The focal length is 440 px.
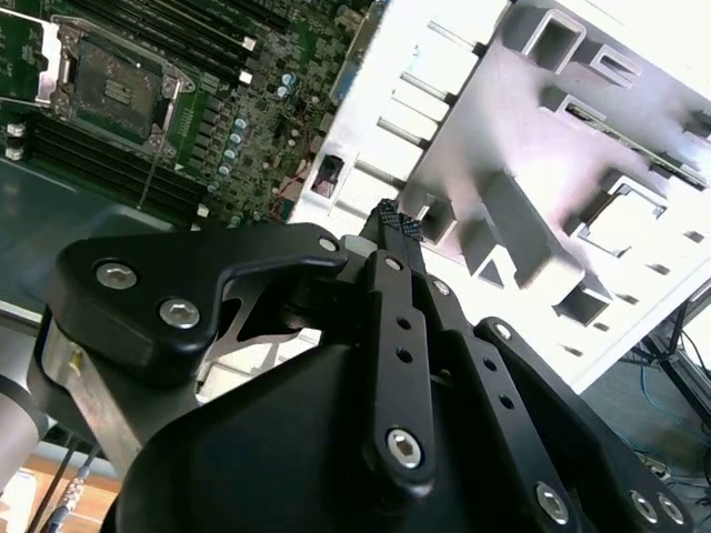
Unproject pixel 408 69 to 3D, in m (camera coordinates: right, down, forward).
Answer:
(0.041, -0.147, 0.330)

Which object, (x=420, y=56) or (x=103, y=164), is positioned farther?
(x=103, y=164)

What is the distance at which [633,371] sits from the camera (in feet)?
5.20

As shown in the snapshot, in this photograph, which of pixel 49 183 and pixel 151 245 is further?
pixel 49 183

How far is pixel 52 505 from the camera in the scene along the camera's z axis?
0.50 meters

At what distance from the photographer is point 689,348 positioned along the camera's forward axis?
44.98 inches

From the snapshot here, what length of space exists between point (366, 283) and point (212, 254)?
3.8cm

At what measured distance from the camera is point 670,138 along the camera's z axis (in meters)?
0.34

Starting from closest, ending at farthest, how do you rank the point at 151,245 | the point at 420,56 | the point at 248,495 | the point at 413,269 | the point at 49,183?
the point at 248,495
the point at 151,245
the point at 413,269
the point at 420,56
the point at 49,183

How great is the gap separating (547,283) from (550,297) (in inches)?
0.41

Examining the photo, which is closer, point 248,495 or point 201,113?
point 248,495

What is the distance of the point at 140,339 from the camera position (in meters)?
0.07

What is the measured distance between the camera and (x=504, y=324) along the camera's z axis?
4.72 inches

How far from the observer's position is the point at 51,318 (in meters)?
0.08

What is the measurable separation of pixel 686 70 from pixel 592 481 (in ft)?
1.17

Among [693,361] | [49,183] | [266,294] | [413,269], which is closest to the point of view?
[266,294]

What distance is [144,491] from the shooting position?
2.03 inches

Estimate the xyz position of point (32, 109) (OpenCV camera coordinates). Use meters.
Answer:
(-0.246, -0.119, 0.334)

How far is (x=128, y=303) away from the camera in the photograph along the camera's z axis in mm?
70

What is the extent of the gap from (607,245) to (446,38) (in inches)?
8.74

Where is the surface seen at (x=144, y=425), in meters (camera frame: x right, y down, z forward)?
(-0.031, 0.024, 0.066)

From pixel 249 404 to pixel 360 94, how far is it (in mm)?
146

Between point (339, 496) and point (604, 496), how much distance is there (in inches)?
2.10
